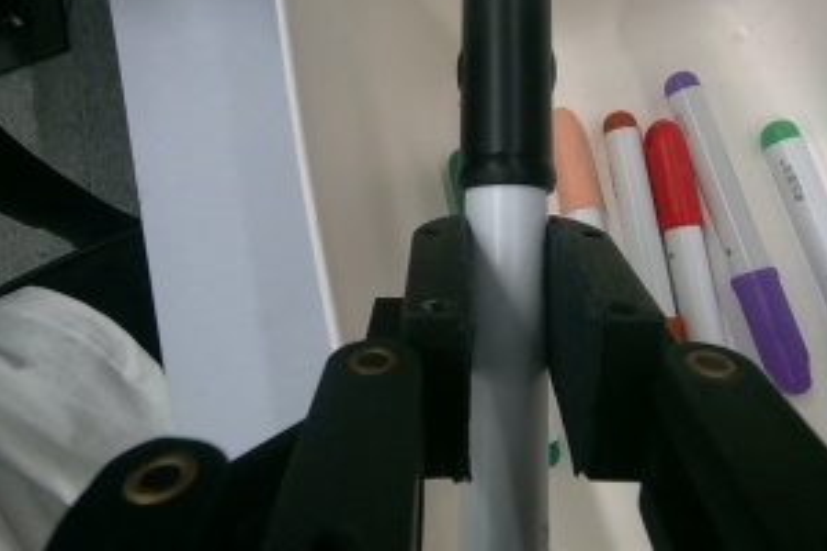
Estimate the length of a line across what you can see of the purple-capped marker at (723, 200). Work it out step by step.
True size ≈ 13.3 cm
Edge pixels: (675, 74), (798, 393)
Apparent size = √((798 - 675)² + (393 - 74)²) = 342 px
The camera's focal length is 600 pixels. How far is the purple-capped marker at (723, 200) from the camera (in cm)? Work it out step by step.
Distance = focal length × true size / apparent size = 600 × 13.3 / 342 = 23.3 cm
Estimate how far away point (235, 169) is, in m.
0.297
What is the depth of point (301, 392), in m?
0.268
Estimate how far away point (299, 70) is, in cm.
13.5
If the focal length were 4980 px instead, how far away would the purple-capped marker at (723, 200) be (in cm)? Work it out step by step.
Distance = focal length × true size / apparent size = 4980 × 13.3 / 342 = 193.7 cm
